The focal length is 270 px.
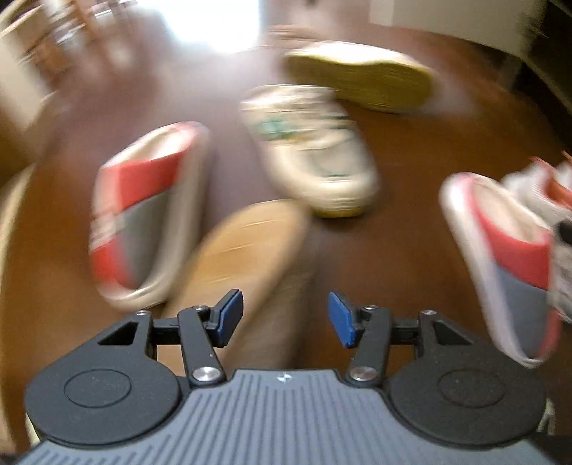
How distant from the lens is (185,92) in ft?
1.548

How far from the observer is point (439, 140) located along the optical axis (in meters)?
0.377

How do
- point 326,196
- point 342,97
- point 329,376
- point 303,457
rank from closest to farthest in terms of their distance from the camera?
point 303,457, point 329,376, point 326,196, point 342,97

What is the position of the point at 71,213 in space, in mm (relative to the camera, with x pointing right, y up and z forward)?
(-397, 48, 369)

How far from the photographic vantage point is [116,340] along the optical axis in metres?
0.077

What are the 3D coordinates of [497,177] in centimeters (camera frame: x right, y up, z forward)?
(35.1, 10.4, 34.5)

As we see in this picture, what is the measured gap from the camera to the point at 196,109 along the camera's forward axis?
0.437 metres

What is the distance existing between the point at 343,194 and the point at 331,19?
738mm

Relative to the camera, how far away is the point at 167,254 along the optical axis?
0.283 metres

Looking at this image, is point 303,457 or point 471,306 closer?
point 303,457

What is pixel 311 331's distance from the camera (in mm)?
269

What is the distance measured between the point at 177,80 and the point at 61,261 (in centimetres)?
45.5

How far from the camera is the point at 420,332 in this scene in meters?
0.082

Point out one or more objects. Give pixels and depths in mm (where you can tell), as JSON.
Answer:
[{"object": "tan slipper", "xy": [247, 257]}, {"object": "yellow sole", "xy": [361, 74], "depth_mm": 316}]

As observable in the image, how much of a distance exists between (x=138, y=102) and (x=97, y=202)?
276 millimetres

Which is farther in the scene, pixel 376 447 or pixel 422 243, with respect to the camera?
pixel 422 243

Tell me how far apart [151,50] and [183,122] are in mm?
520

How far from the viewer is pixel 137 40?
709mm
